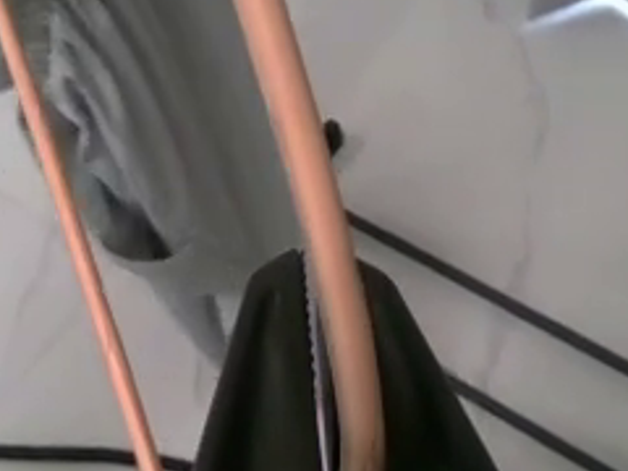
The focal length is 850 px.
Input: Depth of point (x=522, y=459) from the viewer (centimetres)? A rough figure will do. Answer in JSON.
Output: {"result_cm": 113}
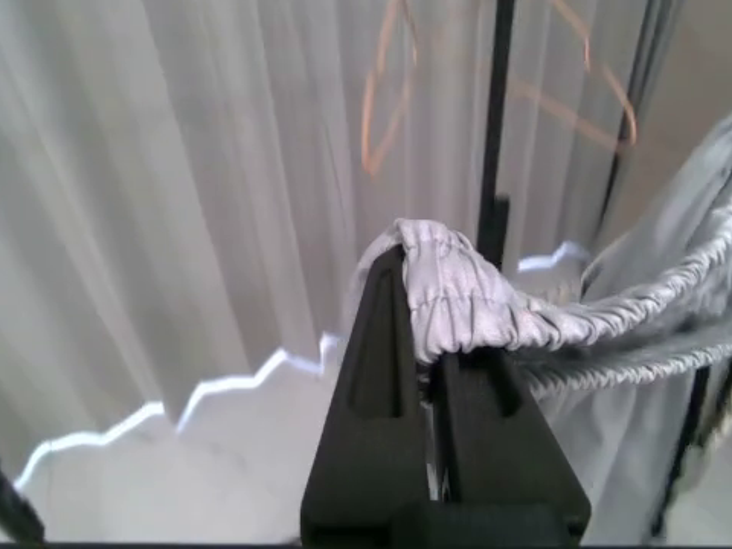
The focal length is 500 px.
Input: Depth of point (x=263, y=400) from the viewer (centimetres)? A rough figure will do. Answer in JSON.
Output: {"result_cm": 141}
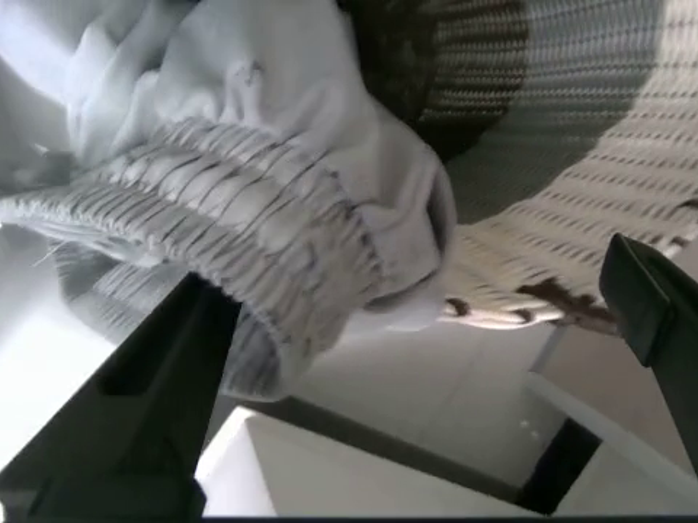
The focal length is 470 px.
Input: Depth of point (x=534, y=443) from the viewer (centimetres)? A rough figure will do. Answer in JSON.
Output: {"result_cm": 102}
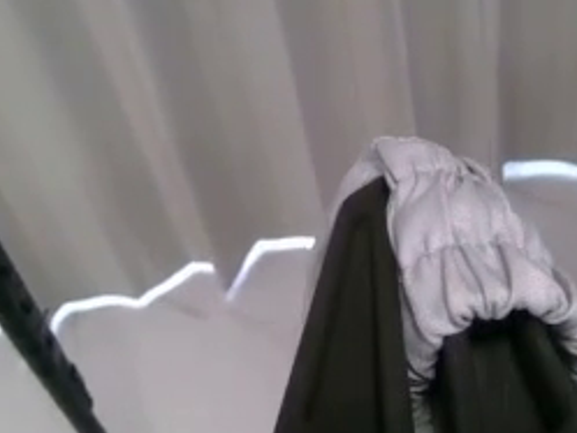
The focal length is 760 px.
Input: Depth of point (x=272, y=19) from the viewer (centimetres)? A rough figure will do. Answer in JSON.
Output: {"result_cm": 127}
